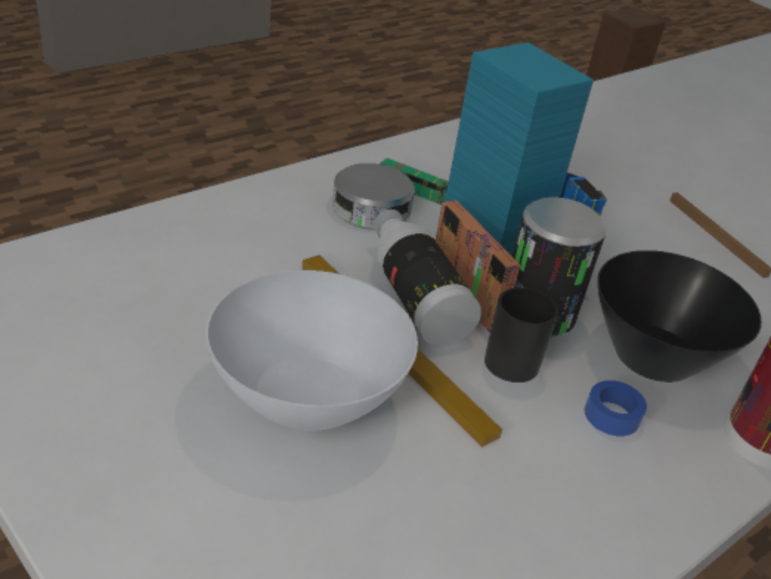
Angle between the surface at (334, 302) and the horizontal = 63 deg
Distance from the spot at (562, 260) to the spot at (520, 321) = 7.5cm
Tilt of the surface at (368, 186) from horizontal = 0 deg
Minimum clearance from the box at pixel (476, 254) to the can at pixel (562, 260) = 0.7cm
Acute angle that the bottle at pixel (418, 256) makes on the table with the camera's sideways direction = 69 deg
